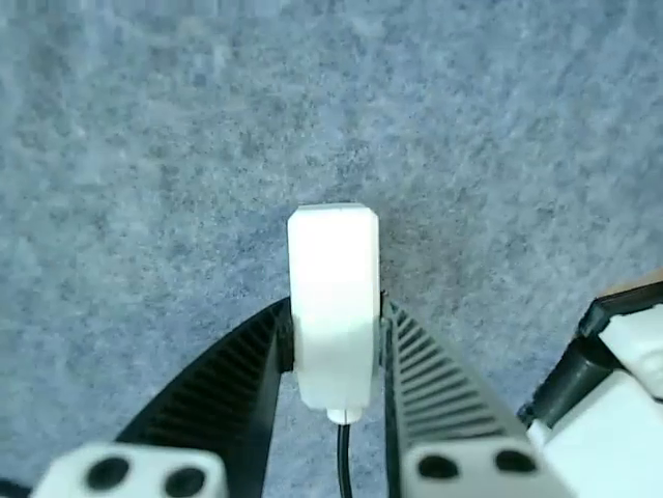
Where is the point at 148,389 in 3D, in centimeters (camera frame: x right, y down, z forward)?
(-6.2, 4.7, 15.9)

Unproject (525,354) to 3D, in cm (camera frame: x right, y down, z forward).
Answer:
(7.5, 4.0, 18.1)

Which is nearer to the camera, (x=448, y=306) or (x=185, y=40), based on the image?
(x=185, y=40)

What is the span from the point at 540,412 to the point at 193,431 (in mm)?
142

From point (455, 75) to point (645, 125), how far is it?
6.3cm

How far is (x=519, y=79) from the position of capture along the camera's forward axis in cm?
12.6

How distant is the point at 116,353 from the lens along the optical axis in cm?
15.0

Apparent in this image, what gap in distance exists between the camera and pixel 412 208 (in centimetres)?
14.1

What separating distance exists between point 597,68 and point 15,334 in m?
0.18

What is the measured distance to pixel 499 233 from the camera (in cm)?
15.1

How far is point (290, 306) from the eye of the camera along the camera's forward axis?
0.13 m

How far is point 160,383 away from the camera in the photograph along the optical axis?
15.8 centimetres

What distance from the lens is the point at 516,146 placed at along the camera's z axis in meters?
0.14

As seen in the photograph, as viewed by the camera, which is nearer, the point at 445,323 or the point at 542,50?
the point at 542,50

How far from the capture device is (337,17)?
0.11 m

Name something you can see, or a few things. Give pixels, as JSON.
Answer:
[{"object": "thin black cable", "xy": [342, 461]}]

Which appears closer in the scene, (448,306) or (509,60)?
(509,60)
